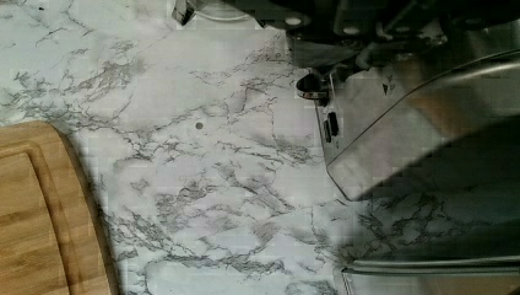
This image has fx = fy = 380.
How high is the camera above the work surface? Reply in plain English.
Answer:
It's 0.294 m up.
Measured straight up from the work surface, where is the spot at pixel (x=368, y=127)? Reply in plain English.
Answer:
It's 0.114 m up.
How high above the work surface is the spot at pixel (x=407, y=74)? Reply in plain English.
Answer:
Its height is 0.156 m.
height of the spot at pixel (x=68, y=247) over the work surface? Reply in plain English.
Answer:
Its height is 0.018 m.
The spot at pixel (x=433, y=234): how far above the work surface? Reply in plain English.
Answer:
Its height is 0.000 m.
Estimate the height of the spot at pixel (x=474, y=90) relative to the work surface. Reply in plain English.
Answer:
It's 0.172 m up.
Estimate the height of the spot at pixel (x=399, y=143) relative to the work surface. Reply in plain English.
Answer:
Its height is 0.128 m.
